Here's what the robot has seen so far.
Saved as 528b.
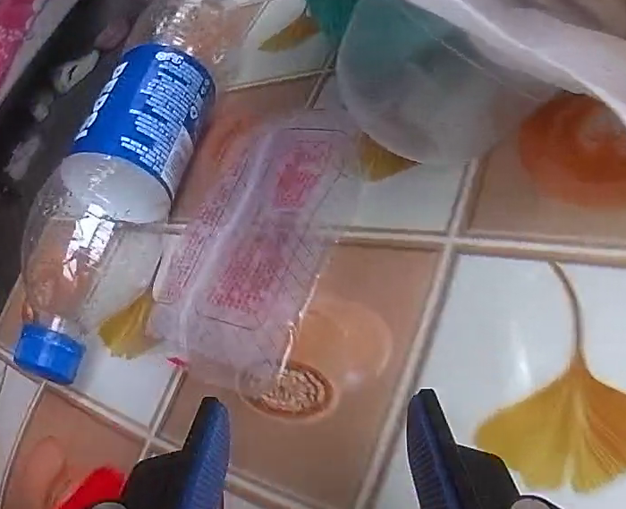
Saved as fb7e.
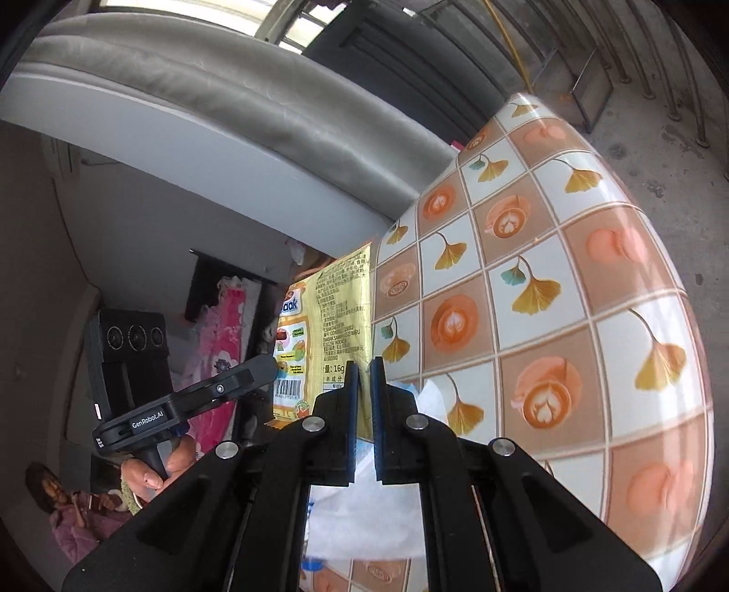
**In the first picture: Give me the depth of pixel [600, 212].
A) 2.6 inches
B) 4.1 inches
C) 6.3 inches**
C)

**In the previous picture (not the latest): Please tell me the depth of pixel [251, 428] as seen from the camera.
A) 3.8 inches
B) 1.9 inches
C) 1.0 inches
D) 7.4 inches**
D)

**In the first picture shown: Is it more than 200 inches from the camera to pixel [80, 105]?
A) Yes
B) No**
B)

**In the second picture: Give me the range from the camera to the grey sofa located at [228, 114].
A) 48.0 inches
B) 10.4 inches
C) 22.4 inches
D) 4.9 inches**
C)

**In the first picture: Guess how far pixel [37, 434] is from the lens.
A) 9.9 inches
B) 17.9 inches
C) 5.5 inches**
A)

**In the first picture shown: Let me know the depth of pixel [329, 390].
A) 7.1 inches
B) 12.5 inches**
A)

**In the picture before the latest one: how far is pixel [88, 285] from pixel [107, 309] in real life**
0.8 inches

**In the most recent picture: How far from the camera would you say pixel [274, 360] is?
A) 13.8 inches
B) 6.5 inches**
B)

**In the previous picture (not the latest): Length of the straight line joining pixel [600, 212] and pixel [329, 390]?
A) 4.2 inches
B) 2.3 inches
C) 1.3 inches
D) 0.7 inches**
A)

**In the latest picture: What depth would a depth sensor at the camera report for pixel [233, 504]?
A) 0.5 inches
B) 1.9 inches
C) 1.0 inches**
B)

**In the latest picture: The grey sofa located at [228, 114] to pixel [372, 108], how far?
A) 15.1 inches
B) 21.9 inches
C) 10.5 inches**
A)

